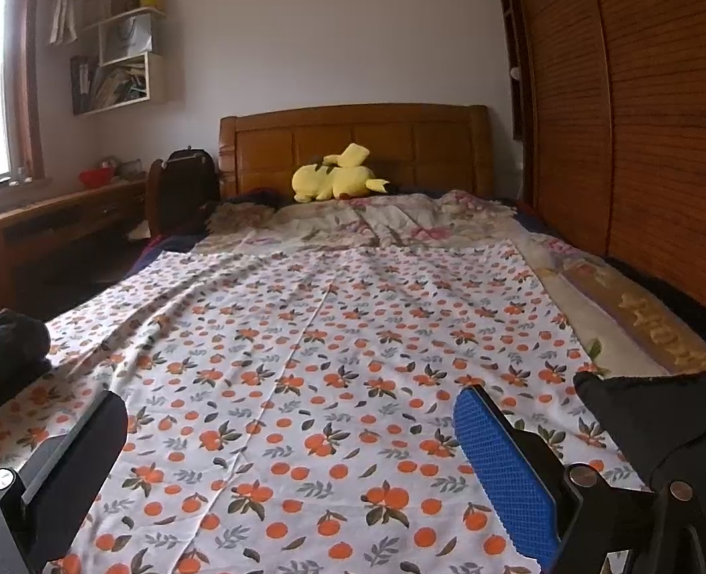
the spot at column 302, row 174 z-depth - 2.0 metres
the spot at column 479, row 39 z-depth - 2.0 metres
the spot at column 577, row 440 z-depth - 0.4 metres
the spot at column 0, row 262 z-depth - 1.1 metres
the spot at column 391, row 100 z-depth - 2.1 metres
